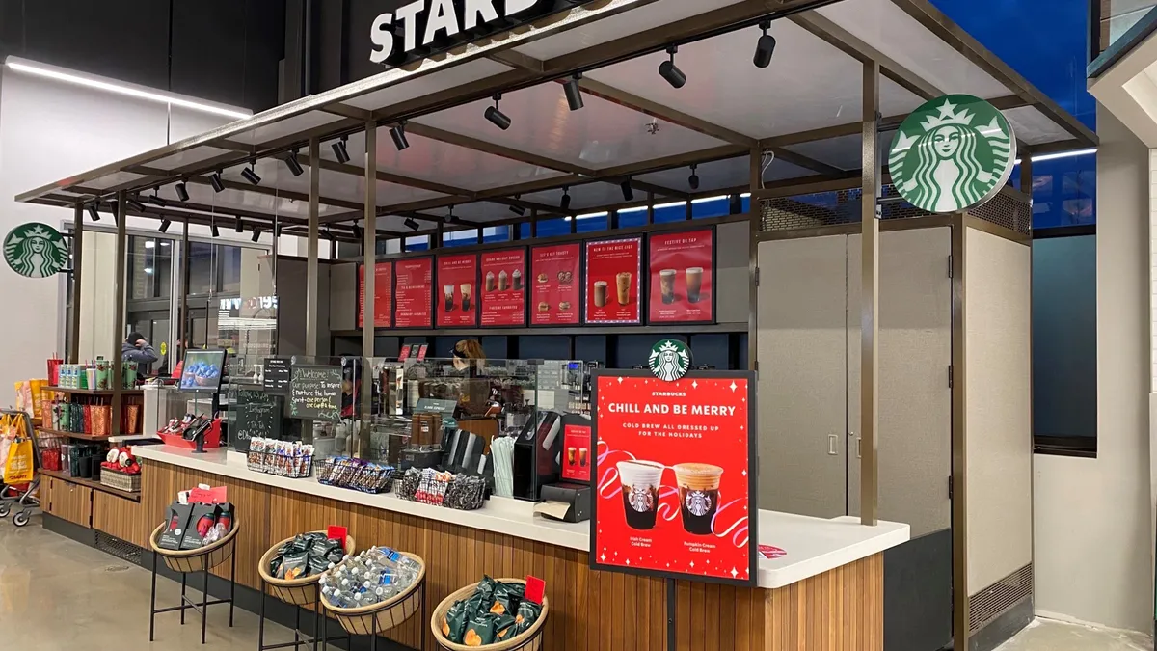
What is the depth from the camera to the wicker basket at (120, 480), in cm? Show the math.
Edges: (99, 477), (140, 484)
True size across the line of sight: about 33.7 cm
Size in pixels = sqrt((140 - 99)^2 + (484 - 477)^2) = 42 px
Focal length: about 850 px
Depth = focal length * true size / size in pixels = 850 * 33.7 / 42 = 682.0 cm
